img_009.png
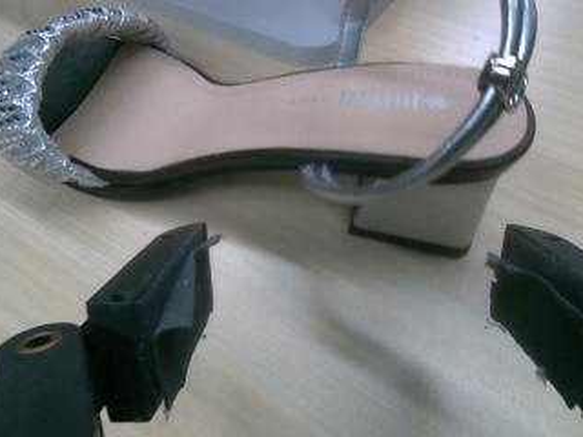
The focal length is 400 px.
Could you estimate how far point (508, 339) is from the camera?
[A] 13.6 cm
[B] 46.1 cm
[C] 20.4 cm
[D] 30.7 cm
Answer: A
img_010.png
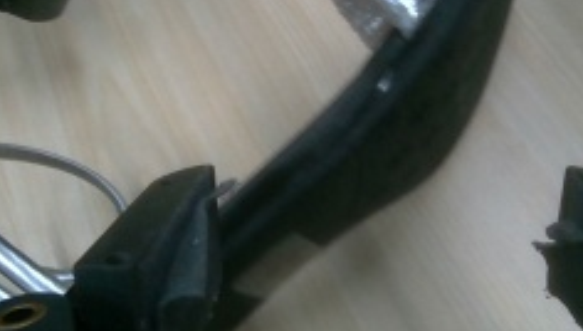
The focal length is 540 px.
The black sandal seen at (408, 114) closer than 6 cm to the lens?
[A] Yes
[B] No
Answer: B
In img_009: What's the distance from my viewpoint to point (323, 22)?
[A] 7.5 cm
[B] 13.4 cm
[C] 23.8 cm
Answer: C
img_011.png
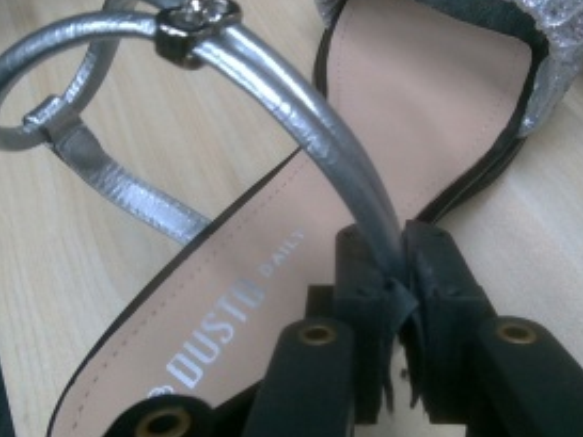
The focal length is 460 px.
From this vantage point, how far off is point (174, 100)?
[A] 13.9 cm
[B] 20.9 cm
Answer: B
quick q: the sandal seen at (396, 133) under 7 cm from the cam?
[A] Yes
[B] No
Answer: B
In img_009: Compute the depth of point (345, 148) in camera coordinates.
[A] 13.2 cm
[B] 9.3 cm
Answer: A
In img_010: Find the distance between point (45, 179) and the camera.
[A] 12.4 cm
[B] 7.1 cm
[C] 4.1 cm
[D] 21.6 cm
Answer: D
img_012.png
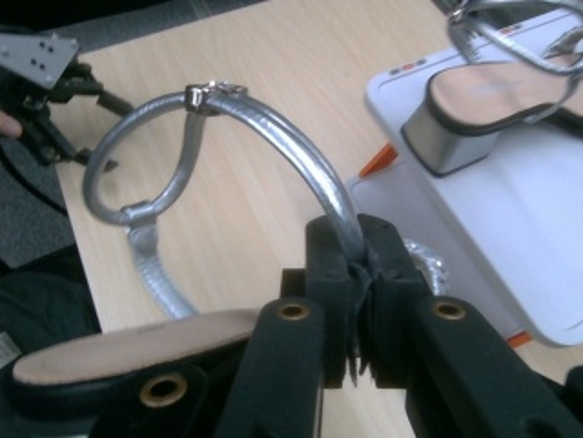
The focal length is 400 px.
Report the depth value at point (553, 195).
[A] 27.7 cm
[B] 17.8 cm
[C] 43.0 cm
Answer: A
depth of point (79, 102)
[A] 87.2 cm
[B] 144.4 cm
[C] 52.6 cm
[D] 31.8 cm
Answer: C
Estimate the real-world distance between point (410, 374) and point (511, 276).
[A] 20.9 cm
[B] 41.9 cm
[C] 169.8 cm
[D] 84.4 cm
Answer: A
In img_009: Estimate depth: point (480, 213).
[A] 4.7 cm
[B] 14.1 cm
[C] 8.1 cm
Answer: B
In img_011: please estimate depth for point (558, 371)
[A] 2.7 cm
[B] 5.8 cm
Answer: B
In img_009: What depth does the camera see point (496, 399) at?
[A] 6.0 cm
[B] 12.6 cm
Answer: B
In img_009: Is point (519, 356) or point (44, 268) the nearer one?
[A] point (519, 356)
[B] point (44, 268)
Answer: A
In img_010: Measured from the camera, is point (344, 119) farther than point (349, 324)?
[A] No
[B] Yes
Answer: A
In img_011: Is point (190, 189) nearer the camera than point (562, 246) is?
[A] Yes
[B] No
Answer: B
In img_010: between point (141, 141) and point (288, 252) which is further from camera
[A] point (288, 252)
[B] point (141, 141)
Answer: B
